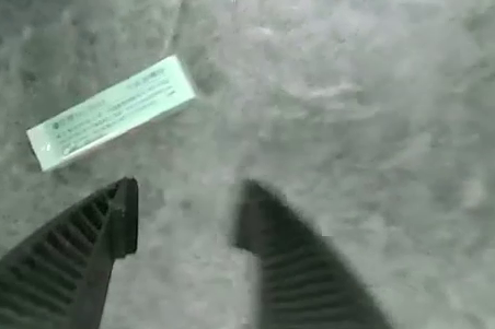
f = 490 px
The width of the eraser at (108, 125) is 1.8 centimetres.
